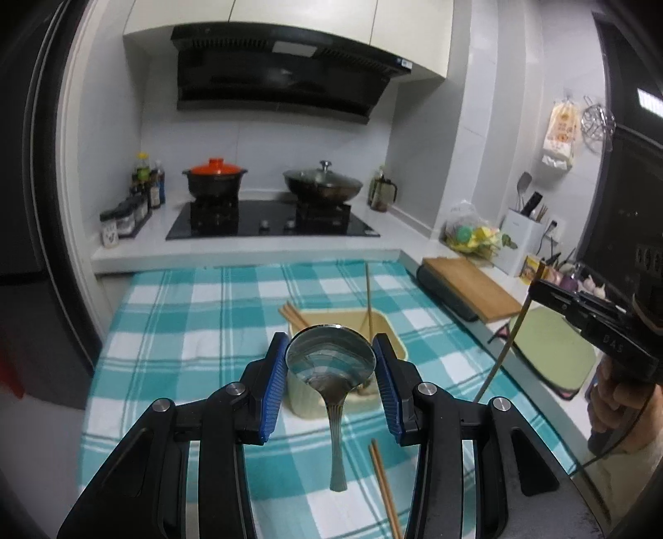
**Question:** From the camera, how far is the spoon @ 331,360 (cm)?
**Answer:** 10.1 centimeters

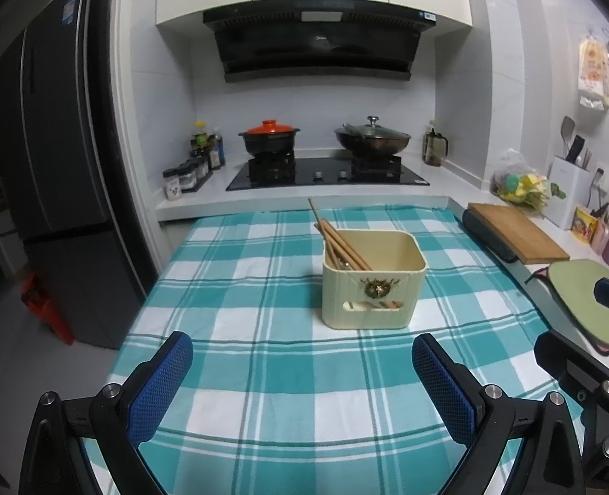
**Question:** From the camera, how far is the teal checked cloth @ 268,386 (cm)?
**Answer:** 33.4 centimeters

